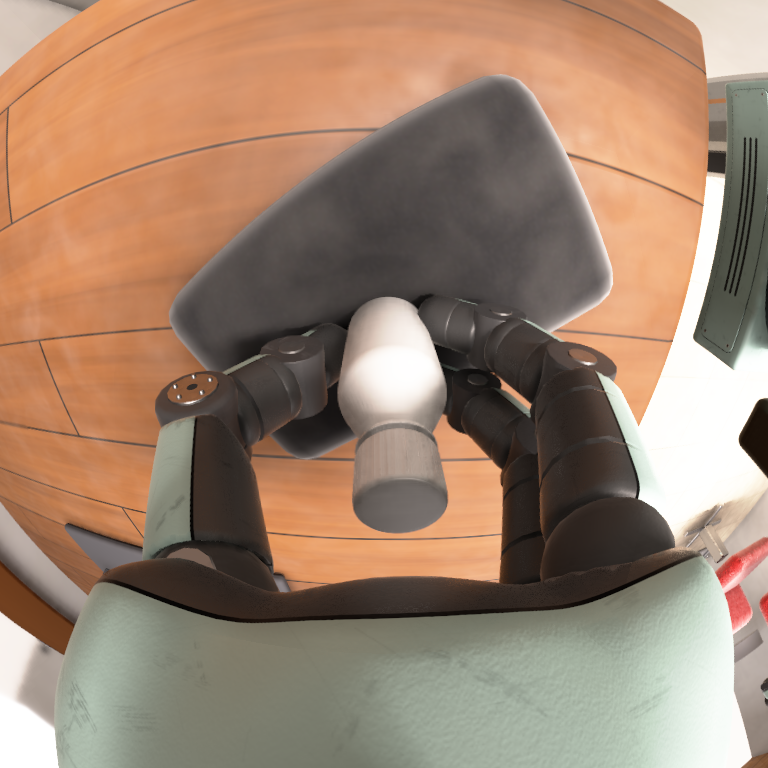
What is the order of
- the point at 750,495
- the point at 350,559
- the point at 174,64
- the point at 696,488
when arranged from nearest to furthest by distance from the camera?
1. the point at 174,64
2. the point at 350,559
3. the point at 696,488
4. the point at 750,495

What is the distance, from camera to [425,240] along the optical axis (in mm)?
136

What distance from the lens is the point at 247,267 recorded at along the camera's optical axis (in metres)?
0.141

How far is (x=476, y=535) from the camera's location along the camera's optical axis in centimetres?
28.4

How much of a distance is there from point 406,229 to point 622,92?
15.5 centimetres

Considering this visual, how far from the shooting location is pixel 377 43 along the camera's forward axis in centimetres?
10.4

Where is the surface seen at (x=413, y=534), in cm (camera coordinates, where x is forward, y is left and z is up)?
(28.1, -2.6, -13.2)

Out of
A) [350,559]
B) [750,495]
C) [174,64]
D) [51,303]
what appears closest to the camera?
[174,64]

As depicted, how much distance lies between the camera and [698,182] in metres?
0.124

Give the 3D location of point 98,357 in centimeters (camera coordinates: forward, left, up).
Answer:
(18.9, 20.8, 1.9)

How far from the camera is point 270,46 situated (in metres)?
0.102

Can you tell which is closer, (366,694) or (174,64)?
(366,694)

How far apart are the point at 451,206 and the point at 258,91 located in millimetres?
112

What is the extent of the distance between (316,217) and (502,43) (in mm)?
132

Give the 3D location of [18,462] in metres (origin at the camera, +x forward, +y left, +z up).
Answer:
(0.264, 0.495, -0.106)

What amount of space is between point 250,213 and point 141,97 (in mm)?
105

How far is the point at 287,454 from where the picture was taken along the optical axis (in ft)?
0.756

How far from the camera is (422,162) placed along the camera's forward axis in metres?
0.119

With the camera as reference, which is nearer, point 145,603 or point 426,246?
point 145,603

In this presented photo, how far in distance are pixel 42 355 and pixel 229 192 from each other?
226mm

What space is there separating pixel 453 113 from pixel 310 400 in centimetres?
13.0

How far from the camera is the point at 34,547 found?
17.95 inches

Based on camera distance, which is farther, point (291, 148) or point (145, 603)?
point (291, 148)
